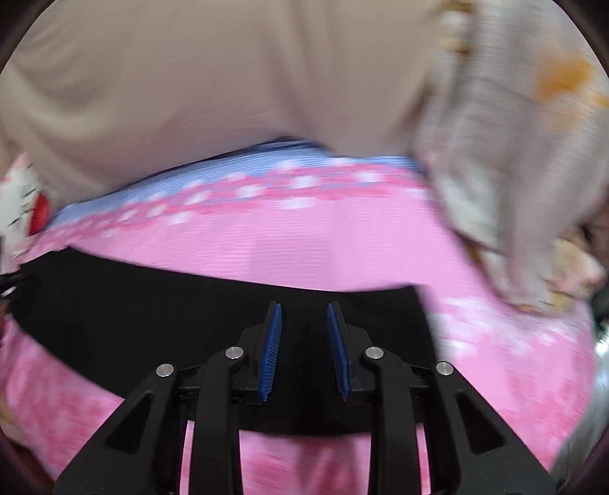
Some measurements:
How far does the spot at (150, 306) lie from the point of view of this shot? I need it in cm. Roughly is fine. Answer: 22 centimeters.
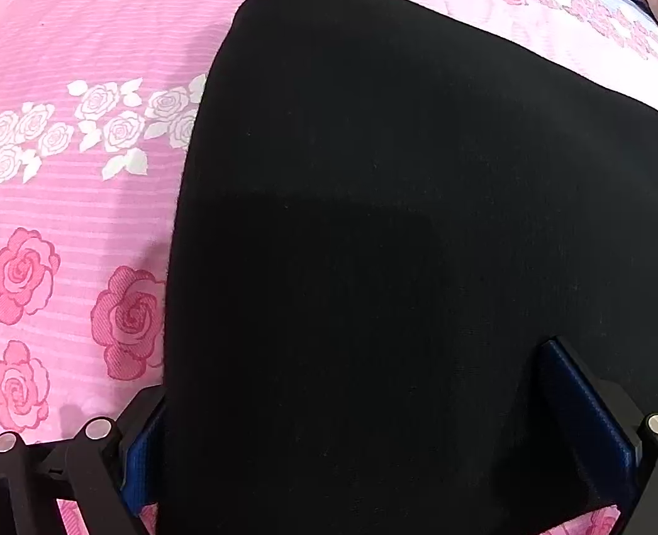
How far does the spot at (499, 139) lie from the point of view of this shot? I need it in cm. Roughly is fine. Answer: 12 centimeters.
